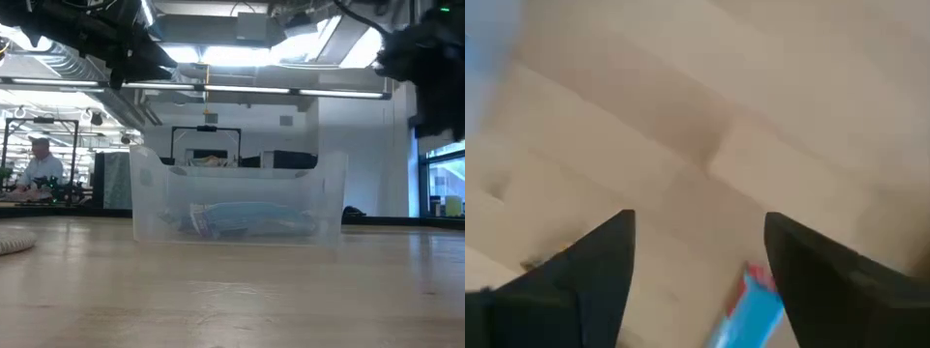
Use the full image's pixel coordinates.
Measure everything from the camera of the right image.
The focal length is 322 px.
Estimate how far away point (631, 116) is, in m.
0.219
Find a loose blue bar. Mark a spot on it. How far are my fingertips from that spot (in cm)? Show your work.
Where the fingertips would meet: at (701, 221), depth ≈ 10.9 cm
Loose blue bar: at (751, 308), depth ≈ 23.0 cm
Forward = object depth - fingertip depth = 23.0 - 10.9 = 12.1 cm
Right of the fingertips ≈ 4.8 cm
Down from the fingertips ≈ 8.4 cm
Straight-line distance = √(forward² + right² + down²) = √(12.1² + 4.8² + 8.4²) = 15.5 cm
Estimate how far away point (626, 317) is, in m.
0.254
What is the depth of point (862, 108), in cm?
21.0
